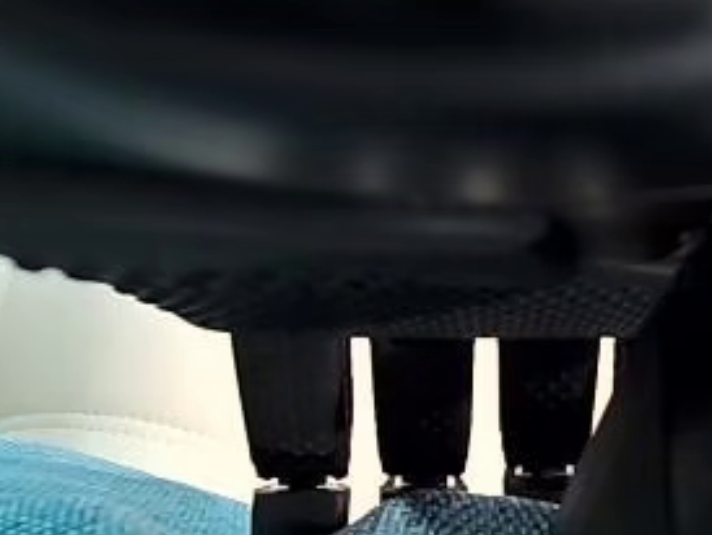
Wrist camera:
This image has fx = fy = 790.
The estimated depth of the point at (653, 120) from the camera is 6 cm.
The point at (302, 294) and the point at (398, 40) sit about 4 cm from each other.
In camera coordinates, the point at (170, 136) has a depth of 6 cm.
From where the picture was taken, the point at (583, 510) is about 8 cm away.
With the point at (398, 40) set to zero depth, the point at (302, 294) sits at 4 cm.
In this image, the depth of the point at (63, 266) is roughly 8 cm.
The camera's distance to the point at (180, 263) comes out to 8 cm.
